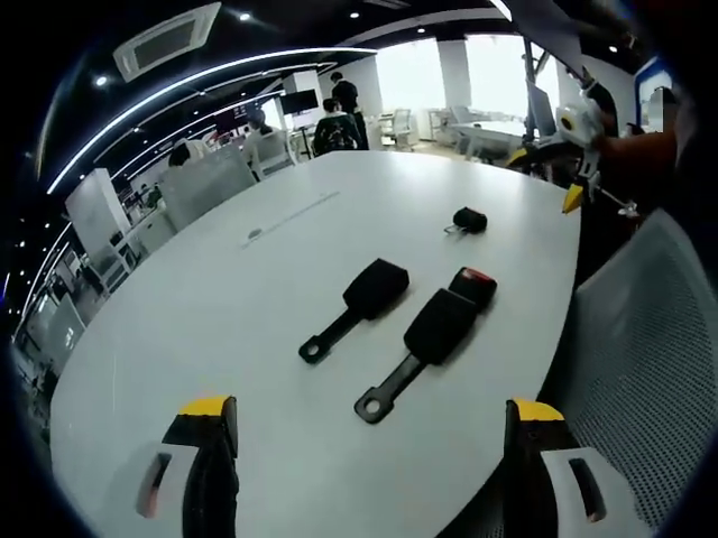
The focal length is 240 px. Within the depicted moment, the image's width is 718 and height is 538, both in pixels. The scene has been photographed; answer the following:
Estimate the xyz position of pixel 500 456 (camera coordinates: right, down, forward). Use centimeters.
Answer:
(11.2, 14.6, 14.1)

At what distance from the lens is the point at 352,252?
1.242ft

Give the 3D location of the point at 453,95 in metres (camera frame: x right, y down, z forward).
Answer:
(1.514, -3.464, 3.083)

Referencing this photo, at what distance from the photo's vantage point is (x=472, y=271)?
26.4 centimetres

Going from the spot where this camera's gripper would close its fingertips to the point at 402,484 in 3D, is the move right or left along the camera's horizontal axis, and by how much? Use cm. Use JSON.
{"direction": "right", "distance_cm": 2.3}

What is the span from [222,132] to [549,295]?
5374 mm

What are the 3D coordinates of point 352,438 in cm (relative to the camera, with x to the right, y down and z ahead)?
(-1.6, 13.7, 18.1)

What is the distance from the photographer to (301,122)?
317.7cm

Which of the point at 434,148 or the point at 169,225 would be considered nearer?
the point at 169,225

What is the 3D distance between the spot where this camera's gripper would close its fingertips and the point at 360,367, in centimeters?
12.2

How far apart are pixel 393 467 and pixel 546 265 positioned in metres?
0.34

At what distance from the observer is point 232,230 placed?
56.5cm

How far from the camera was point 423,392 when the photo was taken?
203 mm

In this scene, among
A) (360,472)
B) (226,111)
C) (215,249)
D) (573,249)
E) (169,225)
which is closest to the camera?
(360,472)

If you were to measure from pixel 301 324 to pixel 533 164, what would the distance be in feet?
1.40

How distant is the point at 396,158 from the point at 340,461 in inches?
34.39

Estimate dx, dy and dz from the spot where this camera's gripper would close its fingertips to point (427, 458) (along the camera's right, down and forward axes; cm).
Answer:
(4.5, 8.7, 4.1)

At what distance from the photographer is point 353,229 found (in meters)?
0.43

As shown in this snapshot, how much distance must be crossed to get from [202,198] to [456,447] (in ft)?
3.91

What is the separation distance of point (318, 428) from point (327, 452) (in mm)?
26

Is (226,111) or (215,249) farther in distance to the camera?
(226,111)

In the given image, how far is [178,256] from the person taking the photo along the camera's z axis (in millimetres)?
549

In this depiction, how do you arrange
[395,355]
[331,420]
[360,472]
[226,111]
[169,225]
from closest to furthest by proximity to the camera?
[360,472]
[331,420]
[395,355]
[169,225]
[226,111]

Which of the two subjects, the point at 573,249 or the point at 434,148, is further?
the point at 434,148

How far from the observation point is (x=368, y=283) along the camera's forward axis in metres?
0.28

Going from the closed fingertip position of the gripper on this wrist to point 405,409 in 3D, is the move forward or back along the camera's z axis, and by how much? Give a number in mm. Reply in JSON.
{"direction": "forward", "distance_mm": 79}

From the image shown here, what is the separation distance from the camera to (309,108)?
2.78 meters
